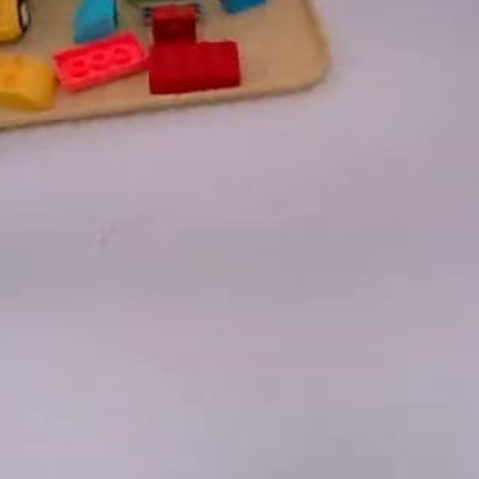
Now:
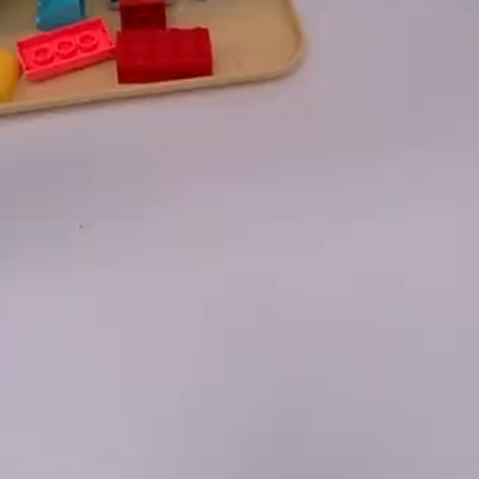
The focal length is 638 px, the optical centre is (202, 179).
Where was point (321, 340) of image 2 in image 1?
[344, 341]
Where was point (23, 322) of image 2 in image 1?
[59, 319]
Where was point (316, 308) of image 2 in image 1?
[339, 310]
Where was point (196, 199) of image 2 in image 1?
[224, 205]
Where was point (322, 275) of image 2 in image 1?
[346, 279]
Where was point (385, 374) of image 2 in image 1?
[407, 374]
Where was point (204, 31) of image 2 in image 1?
[233, 44]
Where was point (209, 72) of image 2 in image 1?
[237, 83]
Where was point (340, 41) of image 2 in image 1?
[365, 53]
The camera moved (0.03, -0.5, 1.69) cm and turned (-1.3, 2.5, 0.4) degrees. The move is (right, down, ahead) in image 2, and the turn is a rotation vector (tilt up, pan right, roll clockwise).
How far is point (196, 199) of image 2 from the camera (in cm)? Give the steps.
In image 1: (224, 205)
Lens distortion: small
Without the rotation = (224, 205) rotated by (1.3, -2.5, -0.4) degrees = (196, 190)
Shift in y = 190 - 199 = -9 px, too small to triangulate
Depth: about 39.1 cm
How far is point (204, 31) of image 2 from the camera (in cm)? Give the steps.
In image 1: (233, 44)
Lens distortion: small
Without the rotation = (233, 44) rotated by (1.3, -2.5, -0.4) degrees = (204, 29)
Shift in y = 29 - 31 = -2 px, too small to triangulate
Depth: about 43.4 cm
